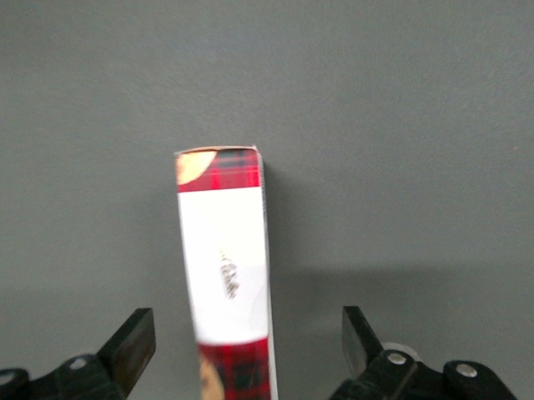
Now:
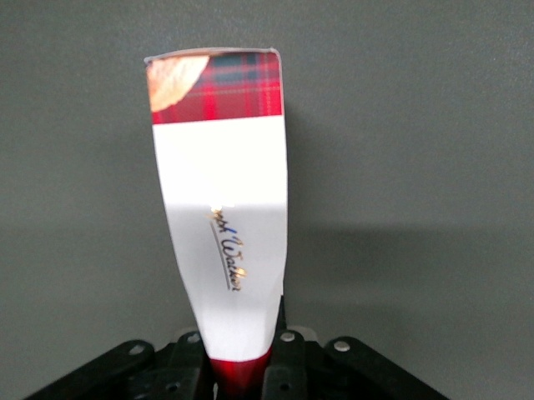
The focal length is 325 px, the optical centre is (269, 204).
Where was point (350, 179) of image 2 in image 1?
[300, 221]
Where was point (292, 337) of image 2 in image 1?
on the gripper
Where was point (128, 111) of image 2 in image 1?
[132, 183]
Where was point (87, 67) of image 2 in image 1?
[103, 155]
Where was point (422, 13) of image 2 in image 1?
[338, 100]
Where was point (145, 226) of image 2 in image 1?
[148, 268]
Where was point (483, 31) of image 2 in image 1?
[383, 109]
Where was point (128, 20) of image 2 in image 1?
[132, 121]
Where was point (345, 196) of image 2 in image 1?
[297, 234]
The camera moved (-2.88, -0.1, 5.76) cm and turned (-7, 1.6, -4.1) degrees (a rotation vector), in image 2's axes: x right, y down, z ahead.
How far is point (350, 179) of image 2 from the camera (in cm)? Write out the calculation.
Same point in image 1: (300, 221)
Lens distortion: small
With the camera's turn undone = (300, 221) rotated by (7, -1.6, 4.1) degrees = (291, 183)
Parallax in x = 291 - 350 = -59 px
Pixels from centre = 291 - 269 = 22 px
Depth = (focal length * move right - pixels from centre * move ahead) / parallax = (325 * (-2.88) - 22 * 5.76) / (-59) = (-936 - 126.72) / (-59) = -1062.72 / (-59) = 18.0 cm
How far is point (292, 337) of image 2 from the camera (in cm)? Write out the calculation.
Same point in image 1: it moves with the camera, so can't triangulate
Depth ~ 11.5 cm
